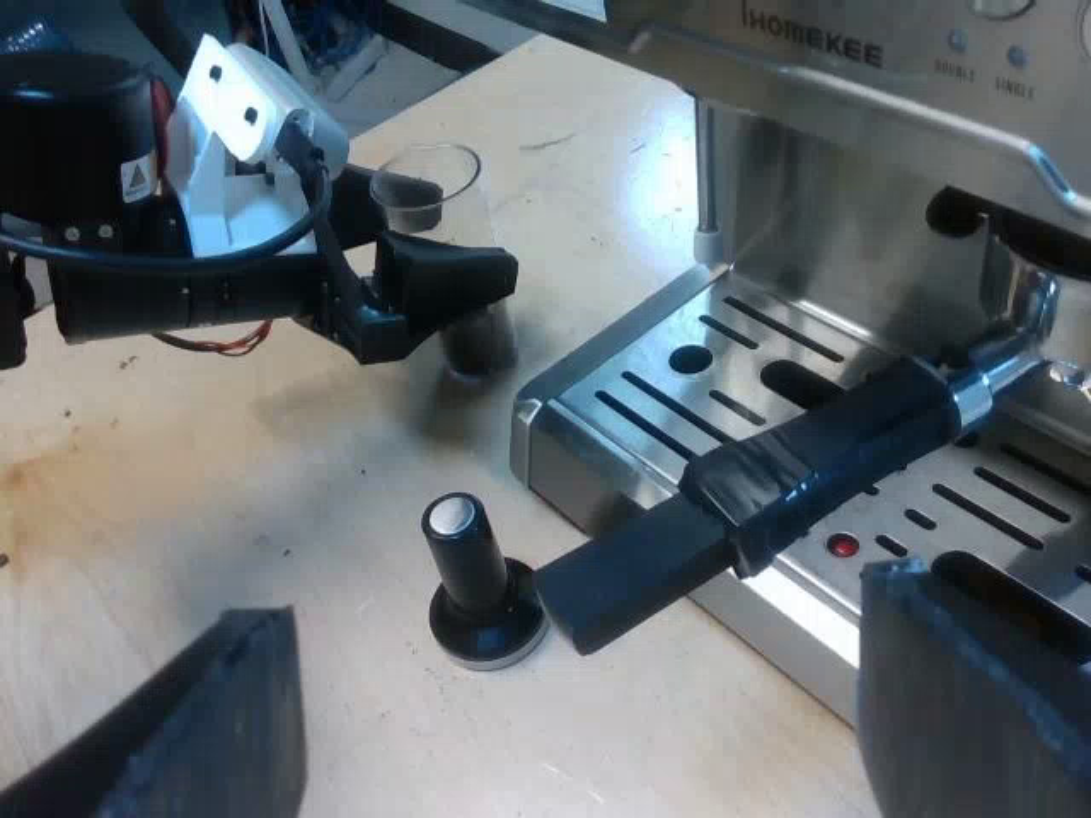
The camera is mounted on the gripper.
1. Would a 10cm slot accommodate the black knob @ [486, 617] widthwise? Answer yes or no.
yes
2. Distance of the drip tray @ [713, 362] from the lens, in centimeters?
approximately 44.5cm
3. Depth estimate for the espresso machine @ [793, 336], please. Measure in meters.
approximately 0.447m
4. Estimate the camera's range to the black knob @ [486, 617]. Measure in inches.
approximately 16.5in
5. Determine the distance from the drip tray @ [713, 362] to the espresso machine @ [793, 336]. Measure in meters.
approximately 0.036m
